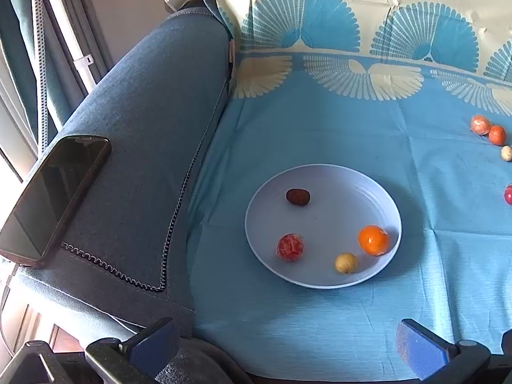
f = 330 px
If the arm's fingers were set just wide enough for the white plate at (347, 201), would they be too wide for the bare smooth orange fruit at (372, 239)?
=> yes
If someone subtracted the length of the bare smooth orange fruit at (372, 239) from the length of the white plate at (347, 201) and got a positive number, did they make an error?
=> no
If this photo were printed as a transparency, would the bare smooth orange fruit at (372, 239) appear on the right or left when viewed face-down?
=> left
